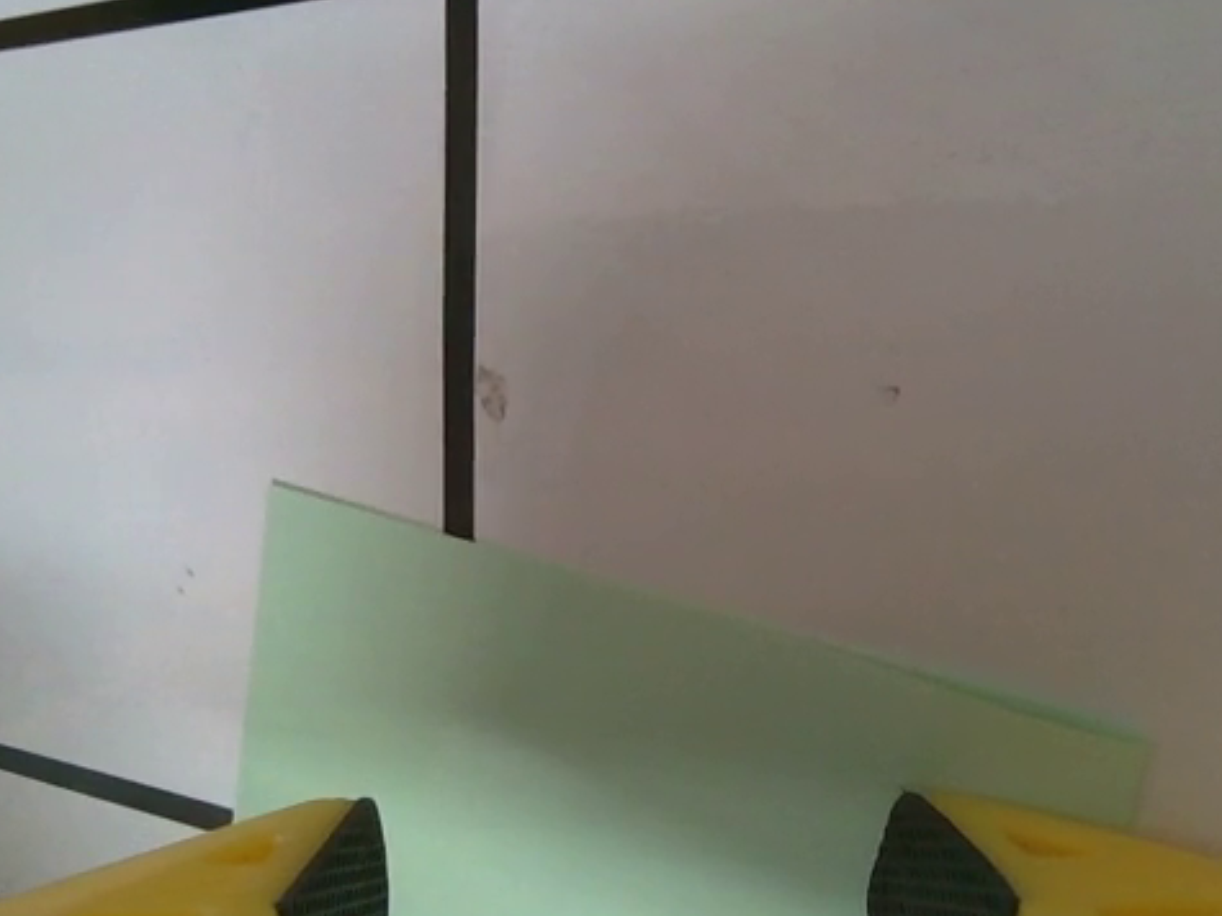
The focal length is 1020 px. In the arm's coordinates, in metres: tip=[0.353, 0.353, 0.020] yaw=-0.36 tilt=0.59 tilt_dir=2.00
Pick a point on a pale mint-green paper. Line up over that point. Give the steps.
Pale mint-green paper: pixel (636, 788)
Spot straight below the gripper: (682, 811)
Offset right in the image ≈ -0.005 m
Offset up in the image ≈ 0.001 m
Image right, in the arm's axes = (cos(yaw), sin(yaw)) = (cos(-0.36), sin(-0.36)) = (0.936, -0.352)
Image up, in the arm's axes = (-sin(yaw), cos(yaw)) = (0.352, 0.936)
Move = offset right * image right + offset up * image up = -0.005 * (0.936, -0.352) + 0.001 * (0.352, 0.936) = (-0.004, 0.003) m
New position = tip + move = (0.353, 0.353) + (-0.004, 0.003) = (0.349, 0.356) m
Distance to move = sqrt((-0.004)^2 + 0.003^2) = 0.005 m
Lined up already (within 0.02 m)? 0.005 < 0.02, so yes
